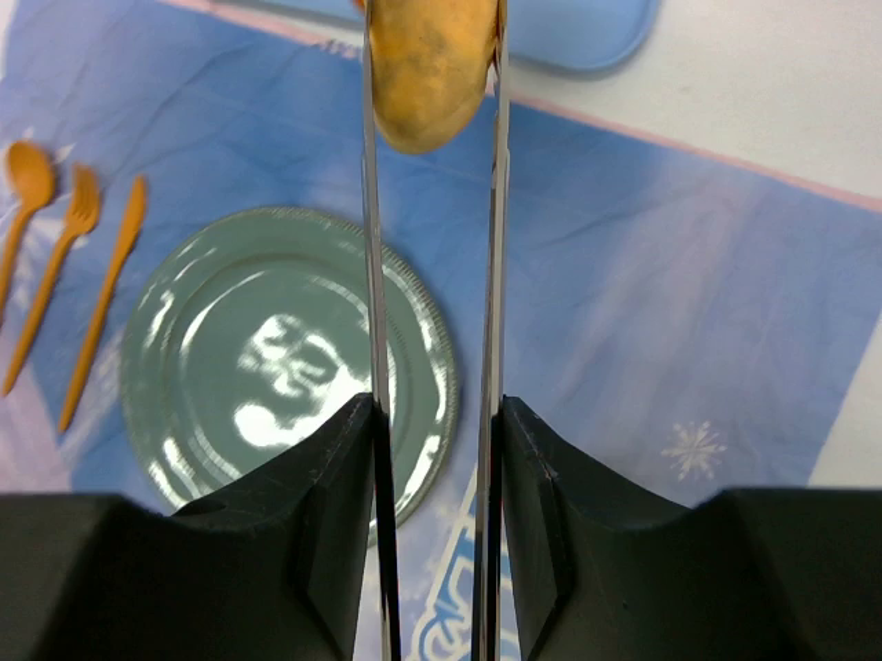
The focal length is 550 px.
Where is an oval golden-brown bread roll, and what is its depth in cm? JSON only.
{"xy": [433, 47], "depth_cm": 17.7}
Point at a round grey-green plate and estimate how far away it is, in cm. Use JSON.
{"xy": [245, 347], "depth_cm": 34.6}
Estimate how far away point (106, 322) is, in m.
0.37
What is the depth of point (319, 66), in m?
0.33
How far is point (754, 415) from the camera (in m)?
0.30
